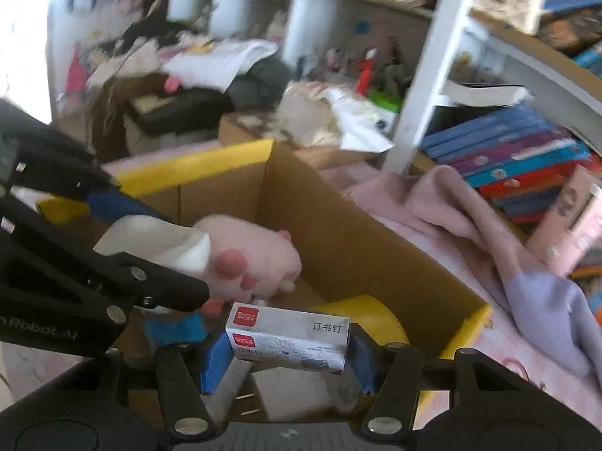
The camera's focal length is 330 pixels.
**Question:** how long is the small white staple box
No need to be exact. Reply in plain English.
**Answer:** A ruler laid along the small white staple box would read about 5 centimeters.

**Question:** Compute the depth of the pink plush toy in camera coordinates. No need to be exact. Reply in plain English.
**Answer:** From where the picture was taken, the pink plush toy is about 25 centimeters away.

